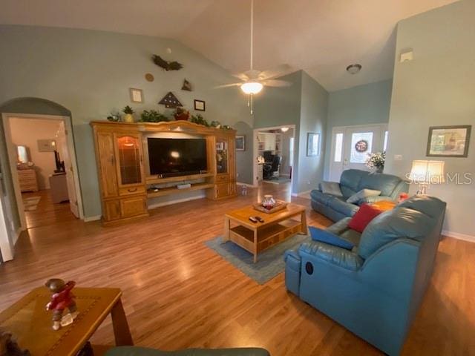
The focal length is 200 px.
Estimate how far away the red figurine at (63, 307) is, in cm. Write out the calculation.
Opposite edges: (53, 278), (58, 329)
Real size ≈ 28.7 cm
Size in pixels = √((58 − 53)² + (329 − 278)²) = 51 px
Distance = focal length × real size ÷ size in pixels = 200 × 28.7 ÷ 51 = 112.5 cm
